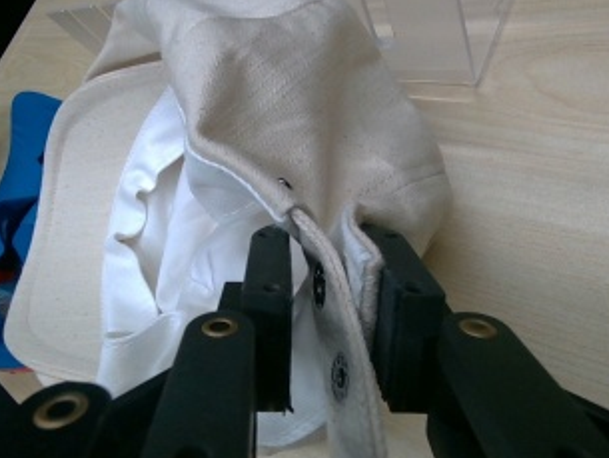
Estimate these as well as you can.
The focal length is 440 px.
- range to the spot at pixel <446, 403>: 7 centimeters
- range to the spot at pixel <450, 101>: 20 centimeters
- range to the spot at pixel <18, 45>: 50 centimeters
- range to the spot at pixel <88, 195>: 23 centimeters
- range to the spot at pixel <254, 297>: 7 centimeters
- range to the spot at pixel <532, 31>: 20 centimeters
